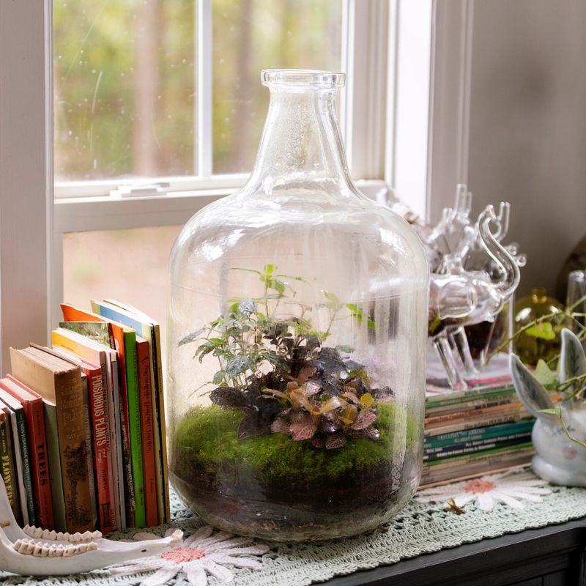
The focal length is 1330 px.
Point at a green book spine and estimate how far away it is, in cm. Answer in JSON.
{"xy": [134, 427], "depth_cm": 138.8}
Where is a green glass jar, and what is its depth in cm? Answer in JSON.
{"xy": [539, 331], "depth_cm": 166.1}
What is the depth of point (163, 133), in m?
1.66
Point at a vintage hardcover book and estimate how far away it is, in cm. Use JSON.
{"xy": [155, 356], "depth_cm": 138.7}
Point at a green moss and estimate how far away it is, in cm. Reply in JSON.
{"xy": [277, 449], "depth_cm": 132.9}
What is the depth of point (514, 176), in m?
1.92
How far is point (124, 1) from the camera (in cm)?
159.7
